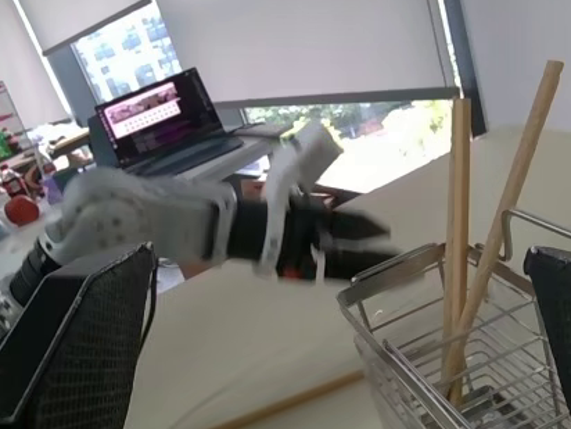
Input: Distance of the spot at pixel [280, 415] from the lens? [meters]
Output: 0.448 meters
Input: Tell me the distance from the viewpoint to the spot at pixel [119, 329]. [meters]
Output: 0.079 meters
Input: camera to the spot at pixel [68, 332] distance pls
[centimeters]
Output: 6.5 centimeters
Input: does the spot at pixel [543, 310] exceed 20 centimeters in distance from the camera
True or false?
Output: False
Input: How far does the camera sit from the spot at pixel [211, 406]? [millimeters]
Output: 488 millimeters
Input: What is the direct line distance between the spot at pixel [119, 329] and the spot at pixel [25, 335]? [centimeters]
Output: 1.7 centimeters
